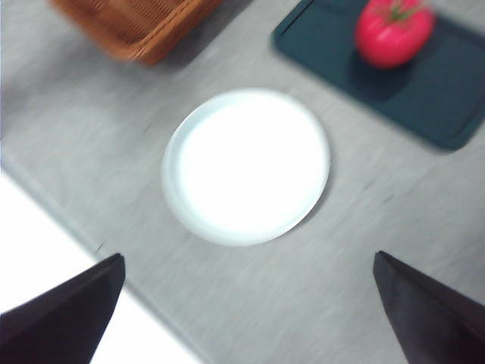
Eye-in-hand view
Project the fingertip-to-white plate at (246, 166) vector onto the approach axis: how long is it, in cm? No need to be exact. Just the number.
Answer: 27
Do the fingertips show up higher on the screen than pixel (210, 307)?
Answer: yes
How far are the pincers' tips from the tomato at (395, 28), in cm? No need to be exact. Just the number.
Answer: 34
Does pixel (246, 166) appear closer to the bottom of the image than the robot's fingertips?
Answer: no
